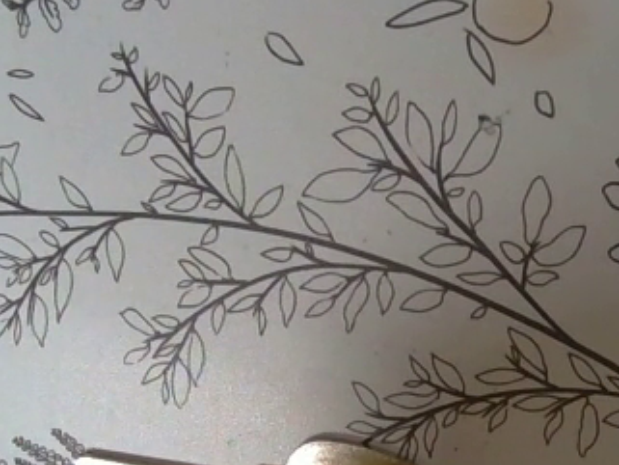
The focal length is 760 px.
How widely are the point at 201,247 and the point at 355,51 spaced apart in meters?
0.033

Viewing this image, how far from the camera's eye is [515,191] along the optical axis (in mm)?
89

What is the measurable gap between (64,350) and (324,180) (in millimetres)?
47

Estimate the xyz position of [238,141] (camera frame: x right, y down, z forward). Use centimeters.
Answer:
(-0.9, -1.1, 9.9)

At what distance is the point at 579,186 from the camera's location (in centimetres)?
8.7

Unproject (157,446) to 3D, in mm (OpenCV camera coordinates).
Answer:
(-22, 31, 109)

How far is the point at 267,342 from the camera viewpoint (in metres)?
0.101

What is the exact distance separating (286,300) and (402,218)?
1.9cm

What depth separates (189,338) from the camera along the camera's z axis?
0.105 metres

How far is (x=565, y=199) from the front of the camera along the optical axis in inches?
3.45

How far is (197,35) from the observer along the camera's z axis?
0.324 feet

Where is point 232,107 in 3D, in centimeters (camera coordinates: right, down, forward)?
(-1.0, -1.6, 9.9)

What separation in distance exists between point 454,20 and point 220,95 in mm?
31

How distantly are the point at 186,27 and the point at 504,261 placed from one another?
0.163 feet

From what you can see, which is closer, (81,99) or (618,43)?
(618,43)

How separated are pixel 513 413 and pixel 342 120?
0.043 meters

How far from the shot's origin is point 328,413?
0.328 feet

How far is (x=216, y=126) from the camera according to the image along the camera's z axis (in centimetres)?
10.0

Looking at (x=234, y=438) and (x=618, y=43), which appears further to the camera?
(x=234, y=438)

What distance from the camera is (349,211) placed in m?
0.096
